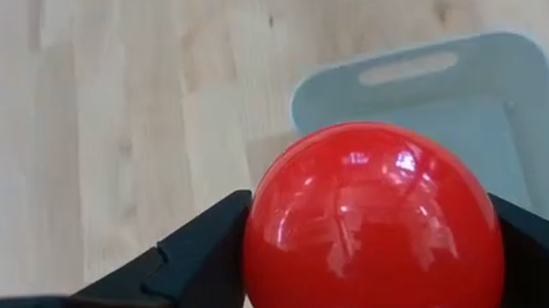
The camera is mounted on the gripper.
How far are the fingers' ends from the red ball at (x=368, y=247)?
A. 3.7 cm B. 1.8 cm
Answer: A
